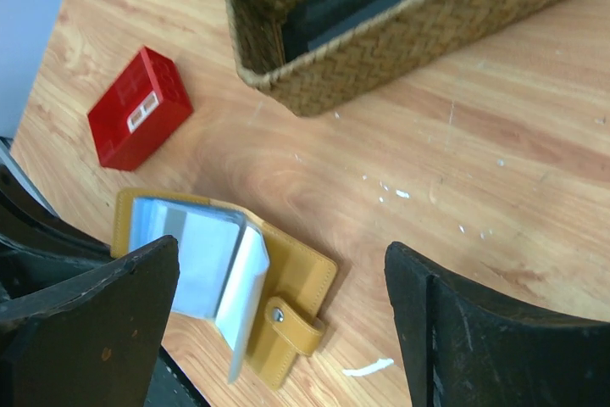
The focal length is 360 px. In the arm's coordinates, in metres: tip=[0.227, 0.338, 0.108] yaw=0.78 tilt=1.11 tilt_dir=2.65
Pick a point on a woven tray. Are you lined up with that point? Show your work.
Woven tray: pixel (422, 29)
Going straight down, the gripper lands at: (363, 248)
Offset right in the picture ≈ 0.052 m
Offset up in the picture ≈ 0.108 m
Picture right, in the arm's axes = (cos(yaw), sin(yaw)) = (cos(0.78), sin(0.78)) = (0.711, 0.703)
Picture up, in the arm's axes = (-sin(yaw), cos(yaw)) = (-0.703, 0.711)
Move = offset right × picture right + offset up × picture up = 0.052 × (0.711, 0.703) + 0.108 × (-0.703, 0.711) = (-0.039, 0.113) m
Target = tip + move = (0.227, 0.338) + (-0.039, 0.113) = (0.188, 0.451) m
Distance to move = √((-0.039)² + 0.113²) = 0.120 m
Lined up (within 0.02 m)? 0.120 ≥ 0.02, so no
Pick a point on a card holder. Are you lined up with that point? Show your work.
Card holder: pixel (287, 328)
Going straight down, the gripper lands at: (363, 248)
Offset right in the picture ≈ -0.044 m
Offset up in the picture ≈ -0.049 m
Picture right, in the arm's axes = (cos(yaw), sin(yaw)) = (cos(0.78), sin(0.78)) = (0.711, 0.703)
Picture up, in the arm's axes = (-sin(yaw), cos(yaw)) = (-0.703, 0.711)
Move = offset right × picture right + offset up × picture up = -0.044 × (0.711, 0.703) + (-0.049) × (-0.703, 0.711) = (0.003, -0.066) m
Target = tip + move = (0.227, 0.338) + (0.003, -0.066) = (0.230, 0.272) m
Distance to move = √(0.003² + (-0.066)²) = 0.066 m
Lined up (within 0.02 m)? 0.066 ≥ 0.02, so no
